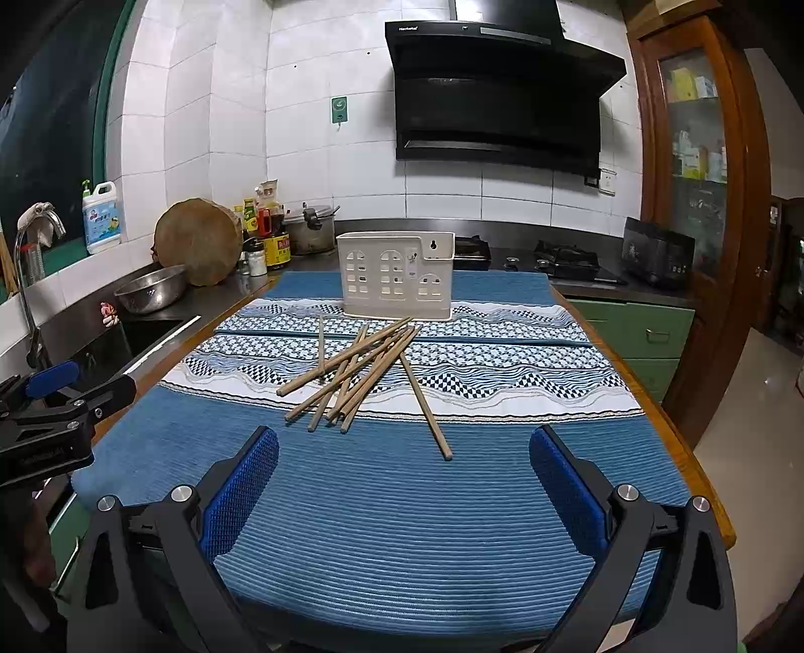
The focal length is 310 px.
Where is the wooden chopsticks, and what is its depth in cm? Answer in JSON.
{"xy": [376, 373], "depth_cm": 36.9}
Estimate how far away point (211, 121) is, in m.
0.739
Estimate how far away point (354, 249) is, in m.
0.491
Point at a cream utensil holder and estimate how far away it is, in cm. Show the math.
Position in the image: (395, 277)
Endpoints: (340, 274), (452, 276)
Size in pixels = sqrt((452 - 340)^2 + (276 - 274)^2) = 112 px
Actual size ≈ 19.0 cm
Depth = focal length * actual size / size in pixels = 310 * 19.0 / 112 = 52.6 cm
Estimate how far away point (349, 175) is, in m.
1.206
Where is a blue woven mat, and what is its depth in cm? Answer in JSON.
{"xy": [402, 502], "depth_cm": 22.5}
